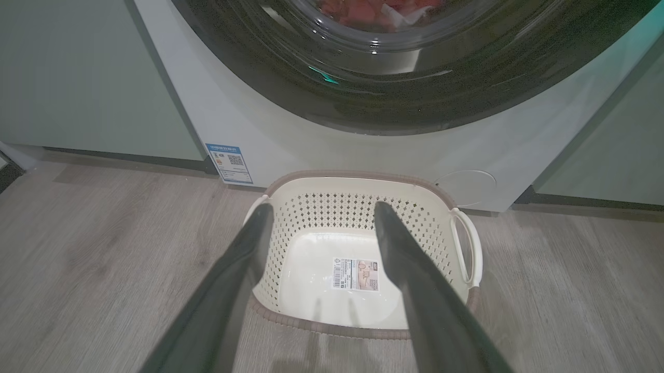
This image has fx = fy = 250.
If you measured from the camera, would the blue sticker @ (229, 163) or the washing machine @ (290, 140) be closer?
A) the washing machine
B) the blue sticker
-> A
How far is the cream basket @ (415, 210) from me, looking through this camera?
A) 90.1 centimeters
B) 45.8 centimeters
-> B
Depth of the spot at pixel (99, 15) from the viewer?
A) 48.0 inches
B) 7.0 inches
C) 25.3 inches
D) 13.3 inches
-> D
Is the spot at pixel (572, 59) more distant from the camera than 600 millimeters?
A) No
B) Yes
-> A
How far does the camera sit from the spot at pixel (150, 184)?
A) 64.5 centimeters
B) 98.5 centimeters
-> A
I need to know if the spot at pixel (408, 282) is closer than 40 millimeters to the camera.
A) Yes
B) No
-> B
